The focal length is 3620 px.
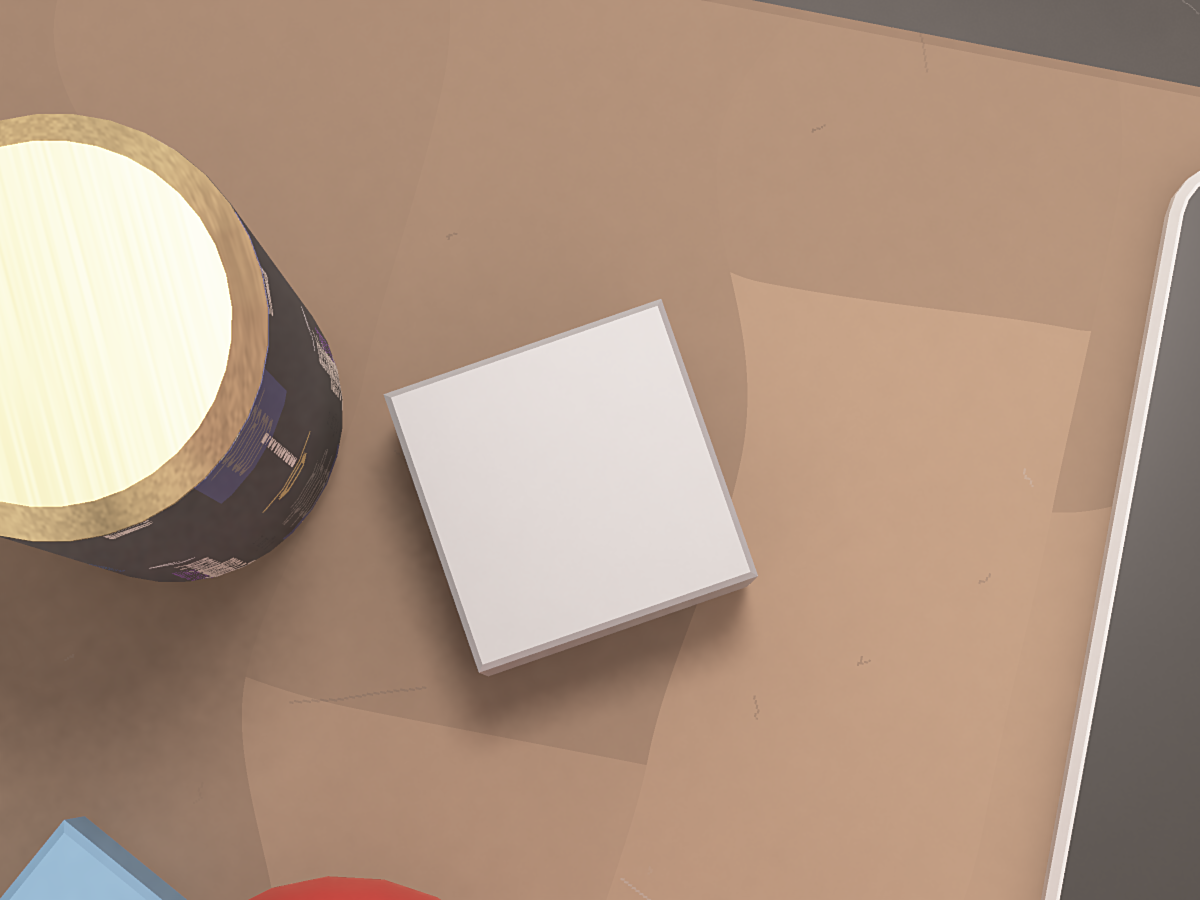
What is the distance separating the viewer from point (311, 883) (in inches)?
21.01

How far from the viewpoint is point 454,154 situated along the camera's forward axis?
57.8 centimetres

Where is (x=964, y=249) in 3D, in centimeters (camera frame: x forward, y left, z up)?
(57.6, -5.8, 3.2)

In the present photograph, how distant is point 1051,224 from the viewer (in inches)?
22.70

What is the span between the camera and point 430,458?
0.530 metres

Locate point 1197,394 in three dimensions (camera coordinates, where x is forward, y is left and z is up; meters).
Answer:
(0.566, -0.094, 0.009)

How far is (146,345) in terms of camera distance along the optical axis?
1.446ft

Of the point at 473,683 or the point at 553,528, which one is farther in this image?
the point at 473,683

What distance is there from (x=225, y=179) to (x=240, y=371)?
0.140 meters

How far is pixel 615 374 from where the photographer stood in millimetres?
531

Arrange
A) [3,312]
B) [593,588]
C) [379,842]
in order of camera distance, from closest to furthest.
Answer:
[3,312] → [593,588] → [379,842]

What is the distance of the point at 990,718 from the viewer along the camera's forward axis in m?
0.571

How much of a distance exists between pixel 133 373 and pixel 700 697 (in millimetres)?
157

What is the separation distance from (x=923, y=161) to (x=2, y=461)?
19.2cm

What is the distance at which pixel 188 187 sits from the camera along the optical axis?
443mm

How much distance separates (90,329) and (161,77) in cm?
14.5

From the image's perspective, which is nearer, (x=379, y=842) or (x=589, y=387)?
(x=589, y=387)
